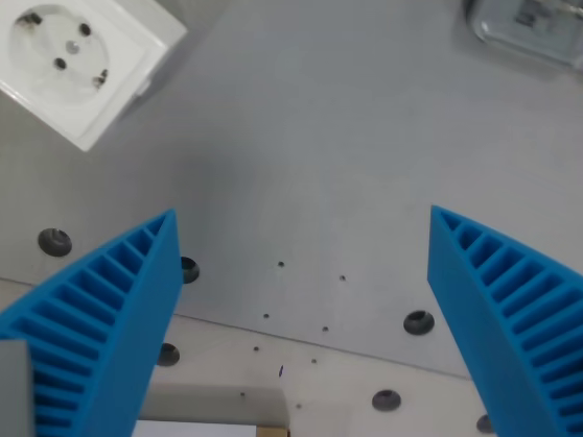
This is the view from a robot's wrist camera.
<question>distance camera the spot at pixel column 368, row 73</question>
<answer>about 307 millimetres</answer>
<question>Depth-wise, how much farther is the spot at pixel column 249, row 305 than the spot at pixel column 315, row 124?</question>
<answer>about 48 millimetres</answer>
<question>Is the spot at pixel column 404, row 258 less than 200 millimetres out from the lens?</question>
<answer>nope</answer>
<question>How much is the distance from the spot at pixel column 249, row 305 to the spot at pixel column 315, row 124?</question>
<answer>about 115 millimetres</answer>
